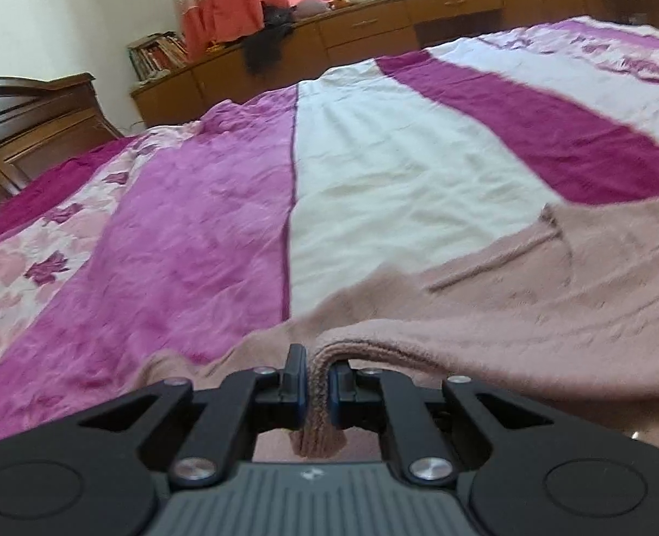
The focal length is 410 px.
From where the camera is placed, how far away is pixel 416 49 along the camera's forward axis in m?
2.06

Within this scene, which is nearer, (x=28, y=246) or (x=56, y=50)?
(x=28, y=246)

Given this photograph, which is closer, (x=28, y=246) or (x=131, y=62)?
(x=28, y=246)

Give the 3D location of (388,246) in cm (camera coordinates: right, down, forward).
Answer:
(5.6, -2.1, 38.0)

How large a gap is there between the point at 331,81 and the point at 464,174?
3.019ft

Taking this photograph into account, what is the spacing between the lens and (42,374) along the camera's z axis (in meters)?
0.36

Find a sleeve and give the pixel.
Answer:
(525, 349)

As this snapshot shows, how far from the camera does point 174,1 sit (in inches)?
82.59

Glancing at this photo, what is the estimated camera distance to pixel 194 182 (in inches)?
29.32

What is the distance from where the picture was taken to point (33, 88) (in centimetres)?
116.0

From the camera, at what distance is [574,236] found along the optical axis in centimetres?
29.2

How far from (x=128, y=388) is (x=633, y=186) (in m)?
0.52

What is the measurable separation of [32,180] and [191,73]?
4.513ft

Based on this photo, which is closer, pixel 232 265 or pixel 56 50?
pixel 232 265

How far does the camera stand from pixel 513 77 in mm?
702

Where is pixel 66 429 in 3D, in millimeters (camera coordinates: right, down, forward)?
(-50, 32, 62)

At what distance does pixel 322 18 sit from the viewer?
6.459 ft

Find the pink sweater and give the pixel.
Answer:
[579, 267]

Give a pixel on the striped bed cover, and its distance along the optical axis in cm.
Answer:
[362, 174], 52.2 cm

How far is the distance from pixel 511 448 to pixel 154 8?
2.95 metres
